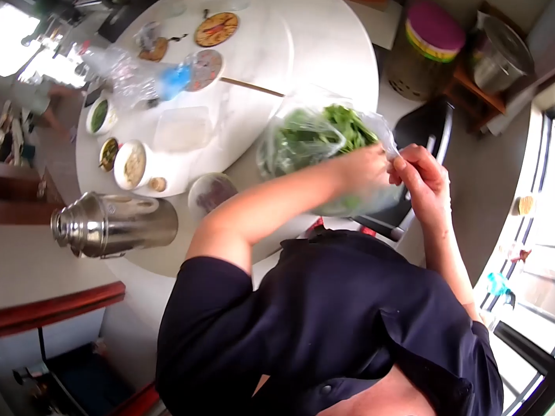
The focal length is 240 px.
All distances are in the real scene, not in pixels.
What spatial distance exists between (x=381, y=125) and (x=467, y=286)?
0.30 m

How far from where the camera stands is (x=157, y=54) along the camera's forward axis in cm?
67.1

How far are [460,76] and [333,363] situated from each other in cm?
130.7

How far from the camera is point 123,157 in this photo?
0.63m

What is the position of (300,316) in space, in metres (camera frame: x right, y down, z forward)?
(0.021, 0.101, 0.207)

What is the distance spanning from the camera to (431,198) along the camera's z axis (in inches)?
9.93

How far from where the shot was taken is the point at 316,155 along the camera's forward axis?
1.371 feet

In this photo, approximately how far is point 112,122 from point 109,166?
0.18m

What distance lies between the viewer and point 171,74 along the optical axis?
565mm

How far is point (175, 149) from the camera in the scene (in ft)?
2.12

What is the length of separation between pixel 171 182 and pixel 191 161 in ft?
0.30

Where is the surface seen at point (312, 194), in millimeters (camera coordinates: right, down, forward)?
(55, -21, 370)

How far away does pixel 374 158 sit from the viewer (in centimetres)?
38.3

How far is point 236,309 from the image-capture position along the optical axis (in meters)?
0.21

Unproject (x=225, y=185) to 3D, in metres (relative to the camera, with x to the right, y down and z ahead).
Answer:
(-0.130, -0.055, 0.589)

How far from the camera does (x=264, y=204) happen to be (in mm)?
364

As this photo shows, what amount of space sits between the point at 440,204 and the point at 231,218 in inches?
11.45

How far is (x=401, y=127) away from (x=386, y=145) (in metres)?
0.53
